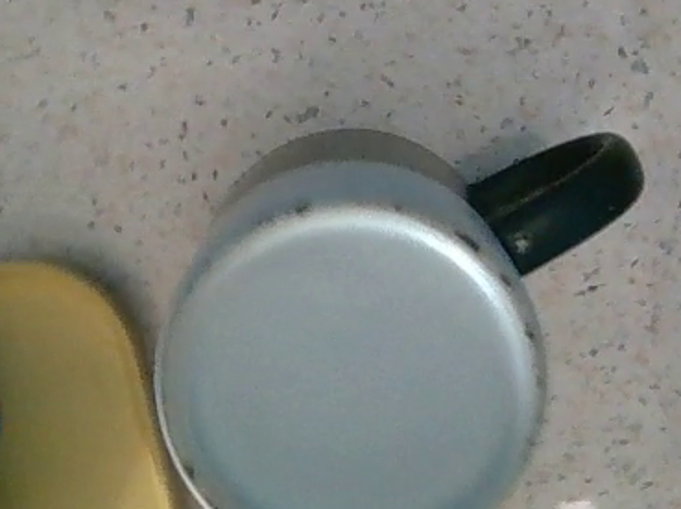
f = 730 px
Would you be wrong to say the shiny black handle at pixel <569, 190> is in neither the centre nor the left of the picture?
no
Hand placement for shoving the shiny black handle at pixel <569, 190> away from the gripper: right or left side of it, from the camera's view?
left
If this photo were rotated 180 degrees, which would then sit nearer the bottom edge, the shiny black handle at pixel <569, 190> or the mug at pixel <357, 375>?
the shiny black handle
